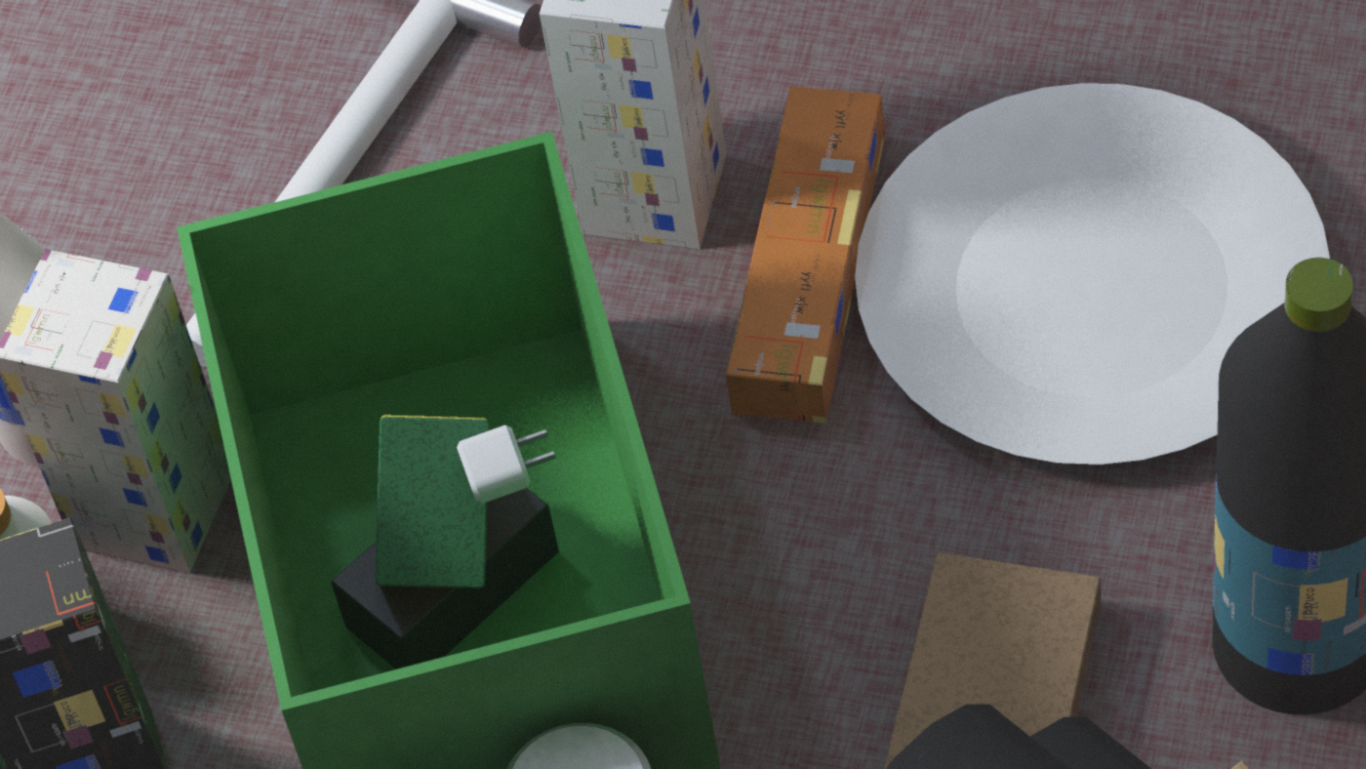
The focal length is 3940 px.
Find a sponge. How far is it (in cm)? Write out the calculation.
Pixel: (428, 505)
Edges: (429, 587), (434, 417)
Size in pixels = √((434 - 429)² + (587 - 417)²) = 170 px
Real size ≈ 8.6 cm
Depth = focal length × real size / size in pixels = 3940 × 8.6 / 170 = 199.3 cm
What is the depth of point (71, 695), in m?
1.933
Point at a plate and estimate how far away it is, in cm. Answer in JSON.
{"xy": [1079, 268], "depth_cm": 216.9}
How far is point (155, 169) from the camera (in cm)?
227.9
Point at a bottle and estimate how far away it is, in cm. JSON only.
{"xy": [1294, 500], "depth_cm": 184.1}
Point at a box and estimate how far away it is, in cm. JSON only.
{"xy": [637, 115], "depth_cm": 211.7}
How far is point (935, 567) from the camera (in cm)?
204.2
